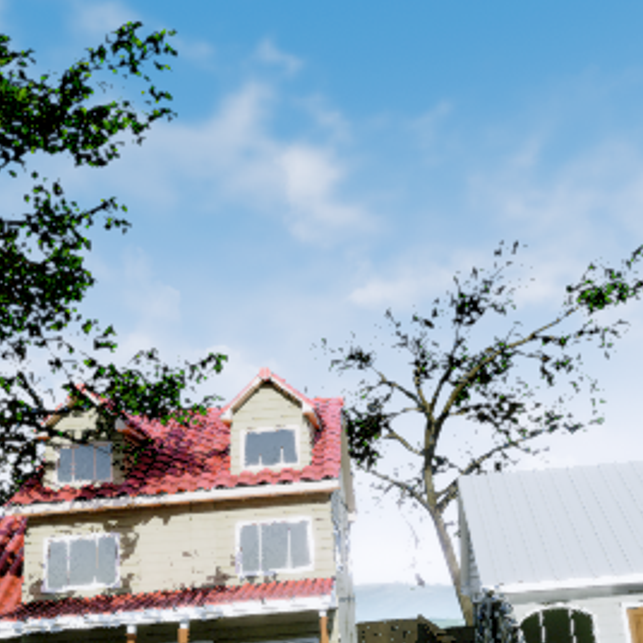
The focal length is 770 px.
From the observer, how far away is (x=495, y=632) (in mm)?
6942

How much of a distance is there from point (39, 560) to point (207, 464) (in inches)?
192

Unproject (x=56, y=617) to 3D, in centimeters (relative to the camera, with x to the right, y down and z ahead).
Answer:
(-600, 684, 1734)

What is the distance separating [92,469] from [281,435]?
5131 mm

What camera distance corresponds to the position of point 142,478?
20.6 meters

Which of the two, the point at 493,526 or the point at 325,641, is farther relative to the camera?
the point at 493,526

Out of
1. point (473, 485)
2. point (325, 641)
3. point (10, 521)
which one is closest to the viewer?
point (325, 641)

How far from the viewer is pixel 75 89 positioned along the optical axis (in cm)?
1324

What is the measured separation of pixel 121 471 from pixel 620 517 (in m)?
13.6

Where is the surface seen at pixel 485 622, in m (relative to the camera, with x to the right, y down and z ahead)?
(1.77, 3.26, 7.88)

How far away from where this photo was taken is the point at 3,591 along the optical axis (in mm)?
20877

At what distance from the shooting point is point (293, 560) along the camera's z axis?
758 inches

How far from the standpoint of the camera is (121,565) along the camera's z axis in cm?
1959

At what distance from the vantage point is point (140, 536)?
1981 centimetres

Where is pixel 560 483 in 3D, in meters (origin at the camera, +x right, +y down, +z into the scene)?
(7.07, 4.88, 21.94)

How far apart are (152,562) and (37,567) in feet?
9.83

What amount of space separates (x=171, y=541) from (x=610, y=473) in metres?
12.8

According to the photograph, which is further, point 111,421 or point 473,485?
point 473,485

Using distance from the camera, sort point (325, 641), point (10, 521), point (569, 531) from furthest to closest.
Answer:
point (10, 521) > point (569, 531) > point (325, 641)

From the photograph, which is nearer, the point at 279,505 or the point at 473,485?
the point at 279,505

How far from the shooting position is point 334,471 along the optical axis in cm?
1965

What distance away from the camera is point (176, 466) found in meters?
20.9

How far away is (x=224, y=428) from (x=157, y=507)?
3680mm
